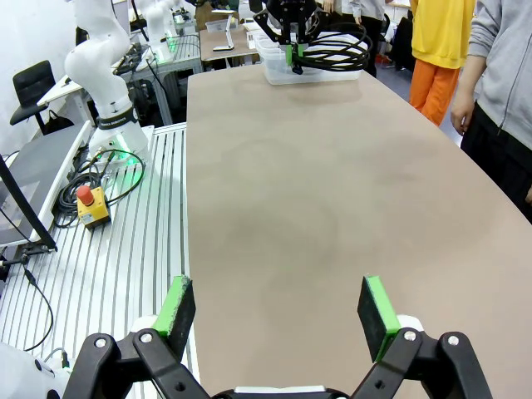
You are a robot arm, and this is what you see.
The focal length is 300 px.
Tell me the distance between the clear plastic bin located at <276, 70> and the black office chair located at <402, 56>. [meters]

Around 3.43 meters

